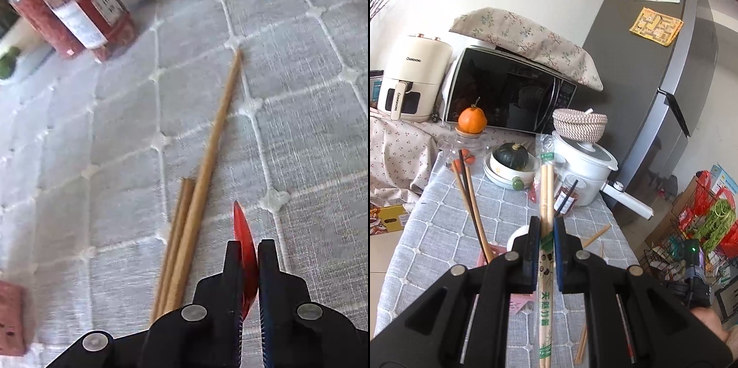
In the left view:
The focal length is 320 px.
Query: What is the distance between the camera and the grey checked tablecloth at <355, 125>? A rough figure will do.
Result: 17 cm
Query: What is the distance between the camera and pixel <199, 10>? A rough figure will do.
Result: 28 cm
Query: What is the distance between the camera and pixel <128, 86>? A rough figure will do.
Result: 28 cm
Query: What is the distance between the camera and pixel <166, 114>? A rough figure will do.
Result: 25 cm
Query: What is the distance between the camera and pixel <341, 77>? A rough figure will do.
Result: 18 cm
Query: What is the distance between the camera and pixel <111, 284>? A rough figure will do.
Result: 22 cm
